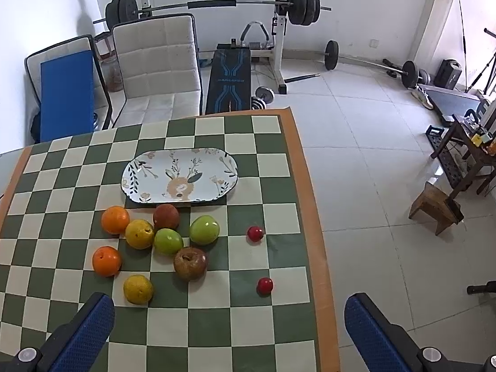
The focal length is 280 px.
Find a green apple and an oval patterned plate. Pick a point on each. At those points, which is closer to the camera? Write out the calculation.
Green apple: at (205, 229), depth ≈ 53.4 cm
Oval patterned plate: at (202, 174), depth ≈ 64.1 cm
Compare the depths: 53.4 < 64.1
Closer to the camera: green apple
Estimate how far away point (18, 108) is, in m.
0.994
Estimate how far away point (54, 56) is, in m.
0.990
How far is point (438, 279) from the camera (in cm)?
119.0
